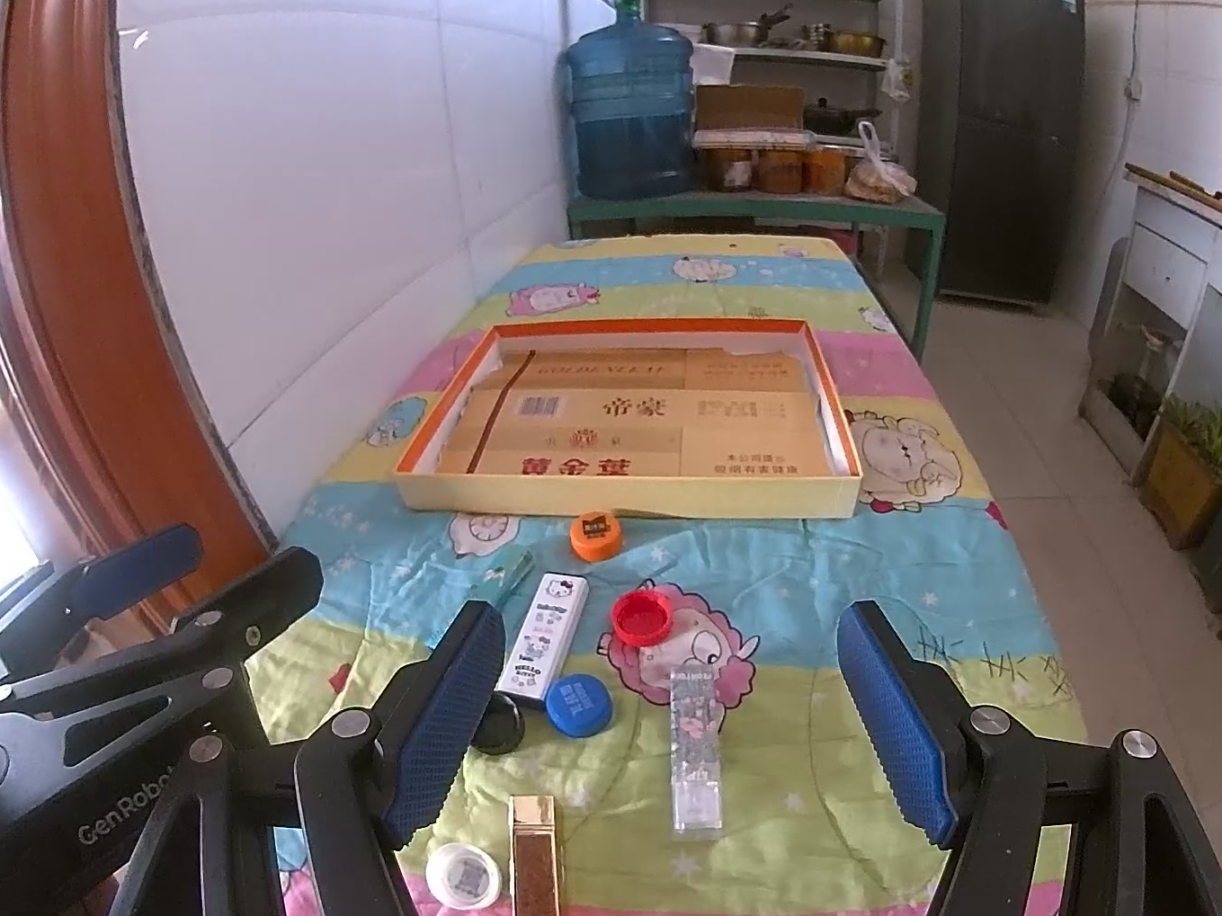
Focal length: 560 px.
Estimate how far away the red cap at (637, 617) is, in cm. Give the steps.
Actual size ≈ 3.2 cm
Edge pixels: (611, 623), (672, 611)
Size in the image = √((672 - 611)² + (623 - 611)²) = 62 px
Depth = focal length × actual size / size in the image = 560 × 3.2 / 62 = 28.9 cm
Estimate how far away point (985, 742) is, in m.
0.07
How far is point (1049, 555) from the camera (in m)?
0.95
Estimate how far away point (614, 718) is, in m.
0.24
